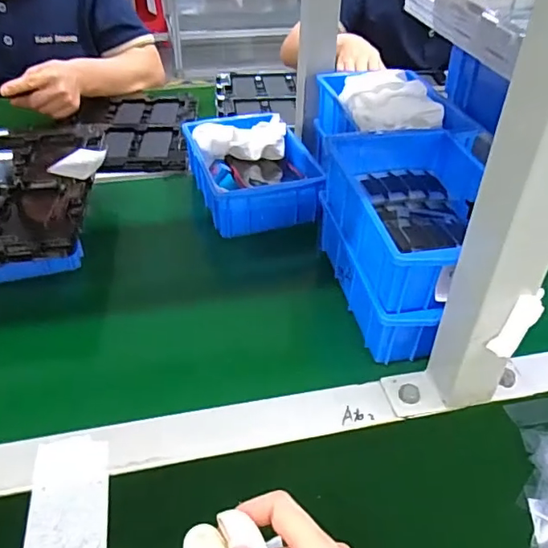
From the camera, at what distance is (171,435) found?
40.1 centimetres

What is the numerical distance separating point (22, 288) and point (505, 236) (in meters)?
0.485

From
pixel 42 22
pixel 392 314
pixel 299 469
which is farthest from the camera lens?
pixel 42 22

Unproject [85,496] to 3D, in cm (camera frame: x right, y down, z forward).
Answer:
(-13.2, 15.6, 37.1)

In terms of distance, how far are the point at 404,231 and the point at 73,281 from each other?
1.222 ft

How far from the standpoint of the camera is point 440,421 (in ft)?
1.371

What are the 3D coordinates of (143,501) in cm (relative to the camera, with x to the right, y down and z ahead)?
(-9.0, 15.7, 36.4)

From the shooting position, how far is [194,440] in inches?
15.56

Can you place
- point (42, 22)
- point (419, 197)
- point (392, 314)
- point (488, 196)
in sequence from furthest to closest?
point (42, 22) → point (419, 197) → point (392, 314) → point (488, 196)

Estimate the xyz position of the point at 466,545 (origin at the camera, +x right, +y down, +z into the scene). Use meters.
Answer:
(0.124, 0.175, 0.341)

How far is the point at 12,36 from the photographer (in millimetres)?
972

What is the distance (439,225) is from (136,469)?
0.325 meters

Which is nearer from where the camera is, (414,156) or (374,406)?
(374,406)

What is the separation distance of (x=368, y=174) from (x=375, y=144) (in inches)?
1.24

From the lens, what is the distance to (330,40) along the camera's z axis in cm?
67.8

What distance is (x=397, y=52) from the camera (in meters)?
1.223

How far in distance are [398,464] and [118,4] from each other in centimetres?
100.4

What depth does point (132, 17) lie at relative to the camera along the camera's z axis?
1.020 m

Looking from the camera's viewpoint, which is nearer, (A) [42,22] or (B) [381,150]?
(B) [381,150]

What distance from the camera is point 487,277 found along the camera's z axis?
1.141 ft

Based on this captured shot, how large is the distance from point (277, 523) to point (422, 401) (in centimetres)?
18.6

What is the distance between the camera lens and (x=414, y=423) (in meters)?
0.416

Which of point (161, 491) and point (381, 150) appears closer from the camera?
point (161, 491)
